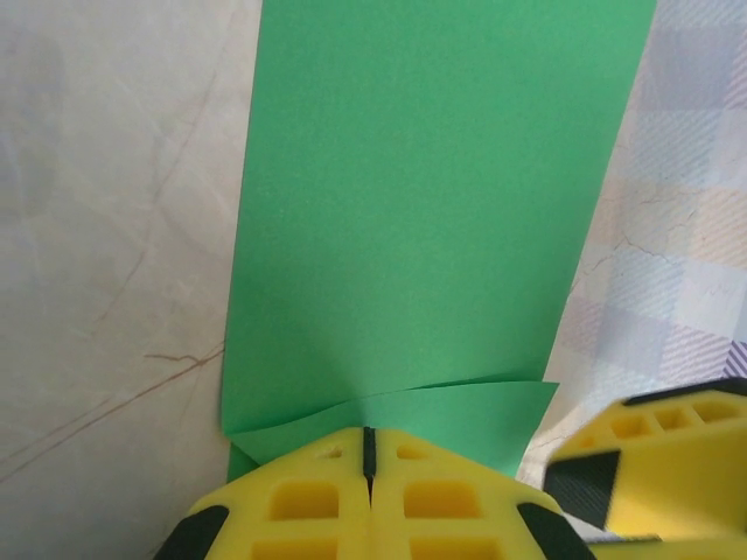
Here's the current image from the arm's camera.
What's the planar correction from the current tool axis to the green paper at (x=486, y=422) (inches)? 1.3 inches to the right; 0.8 inches down
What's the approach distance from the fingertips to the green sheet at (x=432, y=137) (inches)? 0.8 inches
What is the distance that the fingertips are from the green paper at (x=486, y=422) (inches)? 2.0 inches
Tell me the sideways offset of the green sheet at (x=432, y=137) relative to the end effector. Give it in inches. 0.5 inches to the right
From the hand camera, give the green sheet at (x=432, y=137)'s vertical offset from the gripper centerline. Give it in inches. 2.3 inches up
